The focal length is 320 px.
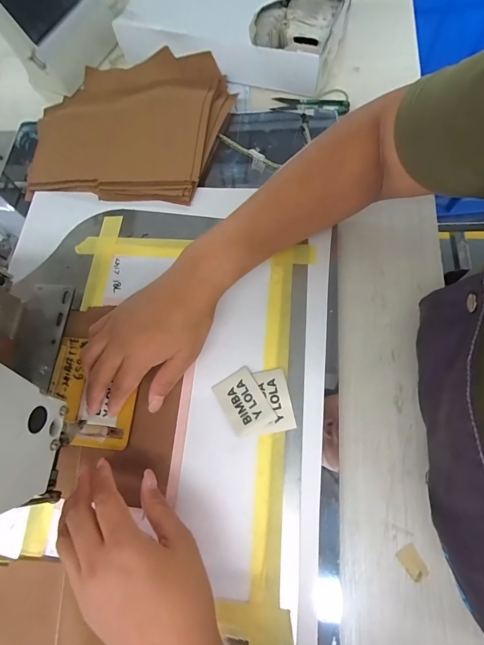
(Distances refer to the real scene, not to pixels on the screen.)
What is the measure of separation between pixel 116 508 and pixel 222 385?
133 mm

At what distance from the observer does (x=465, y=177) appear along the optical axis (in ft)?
0.79

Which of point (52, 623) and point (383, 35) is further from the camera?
point (383, 35)

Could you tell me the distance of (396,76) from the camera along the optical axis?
465mm

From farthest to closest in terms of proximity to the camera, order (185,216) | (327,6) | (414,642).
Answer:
(327,6) → (185,216) → (414,642)

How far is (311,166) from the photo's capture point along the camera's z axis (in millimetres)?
278

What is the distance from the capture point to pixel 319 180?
0.28 meters

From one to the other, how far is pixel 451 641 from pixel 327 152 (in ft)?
1.36

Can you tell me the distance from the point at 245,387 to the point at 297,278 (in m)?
0.13

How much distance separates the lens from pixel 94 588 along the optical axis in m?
0.21

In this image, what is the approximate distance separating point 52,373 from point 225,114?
1.244ft

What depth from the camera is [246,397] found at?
30.7 centimetres

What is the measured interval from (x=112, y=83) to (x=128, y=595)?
2.120 feet

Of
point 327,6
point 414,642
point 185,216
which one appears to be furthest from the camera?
point 327,6

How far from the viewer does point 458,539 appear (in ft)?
0.67

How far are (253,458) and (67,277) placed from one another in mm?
290

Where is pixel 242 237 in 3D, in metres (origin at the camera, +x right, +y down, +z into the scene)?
(0.000, -0.074, 0.277)

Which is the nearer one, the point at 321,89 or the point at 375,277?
the point at 375,277

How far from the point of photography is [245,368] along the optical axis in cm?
31.9

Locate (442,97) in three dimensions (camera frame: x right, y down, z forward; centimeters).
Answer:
(14.2, -16.0, 22.6)

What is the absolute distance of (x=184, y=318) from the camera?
280 mm

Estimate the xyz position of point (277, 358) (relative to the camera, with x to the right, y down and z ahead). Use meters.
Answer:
(0.036, 0.036, 0.317)

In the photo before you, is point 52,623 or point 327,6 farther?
point 327,6
